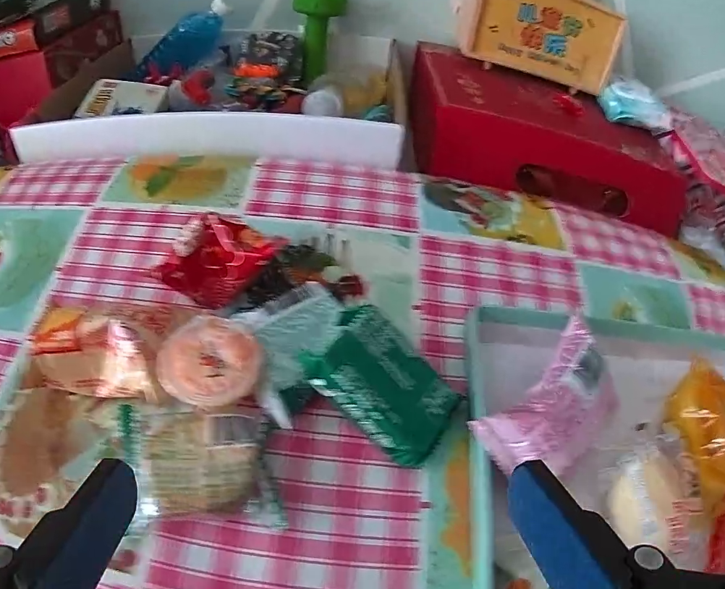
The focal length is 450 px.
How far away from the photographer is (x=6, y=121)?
1.428ft

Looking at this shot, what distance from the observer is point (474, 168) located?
17.06 inches

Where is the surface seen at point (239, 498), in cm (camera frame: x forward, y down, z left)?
(17.3, 8.8, 5.3)

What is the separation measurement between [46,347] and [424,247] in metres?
0.247

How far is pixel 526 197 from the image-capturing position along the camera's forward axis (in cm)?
37.1

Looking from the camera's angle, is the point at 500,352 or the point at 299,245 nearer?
the point at 500,352

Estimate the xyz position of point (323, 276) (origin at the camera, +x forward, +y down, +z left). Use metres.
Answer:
(0.287, -0.012, 0.025)

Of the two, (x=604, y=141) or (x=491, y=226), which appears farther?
(x=604, y=141)

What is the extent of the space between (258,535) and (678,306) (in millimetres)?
359

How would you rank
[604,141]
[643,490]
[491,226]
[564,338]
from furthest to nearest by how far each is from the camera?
[604,141] → [491,226] → [564,338] → [643,490]

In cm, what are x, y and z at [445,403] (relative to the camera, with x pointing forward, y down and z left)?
(21.4, 5.3, -4.2)

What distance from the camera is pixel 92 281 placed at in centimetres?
26.2

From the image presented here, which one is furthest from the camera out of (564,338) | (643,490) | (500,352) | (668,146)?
(668,146)

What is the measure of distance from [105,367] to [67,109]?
434 millimetres

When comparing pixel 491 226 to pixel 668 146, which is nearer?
pixel 491 226

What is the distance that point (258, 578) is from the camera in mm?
165

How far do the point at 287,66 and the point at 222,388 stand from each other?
1.614ft

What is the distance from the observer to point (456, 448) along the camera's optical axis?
0.222m

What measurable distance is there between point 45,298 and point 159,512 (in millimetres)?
183

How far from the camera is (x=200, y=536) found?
0.173m

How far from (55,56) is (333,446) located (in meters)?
0.575

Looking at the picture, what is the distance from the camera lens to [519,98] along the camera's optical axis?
46.2cm

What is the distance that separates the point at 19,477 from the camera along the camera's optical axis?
0.554ft
